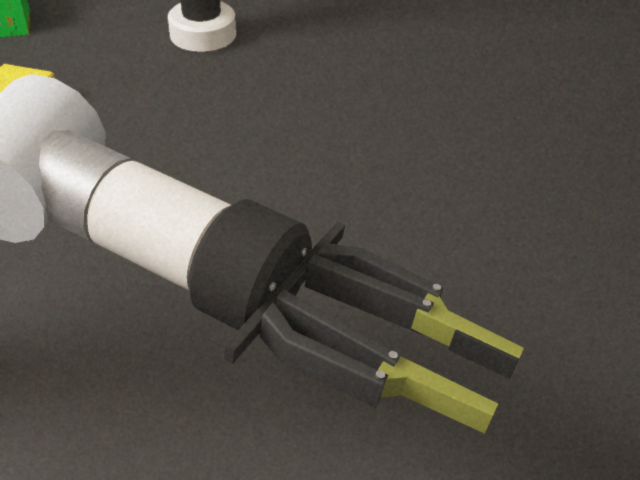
I need to know if the spot at pixel <262, 283> is closer than 30 centimetres to the camera. no
Distance of the spot at pixel <527, 113> from the lens? approximately 91.8 centimetres
How far apart, point to point, are the spot at pixel <164, 309> and the spot at pixel <92, 213>? approximately 25.9 centimetres
What is the distance between the camera and the spot at pixel <201, 40>? approximately 98.3 centimetres
Of the spot at pixel <164, 309> and the spot at pixel <92, 213>, which is a longer way from the camera? the spot at pixel <164, 309>
Give me the range from the camera to the spot at pixel <120, 11>. approximately 107.2 centimetres
Find the depth of the spot at pixel <24, 202>. approximately 45.3 centimetres
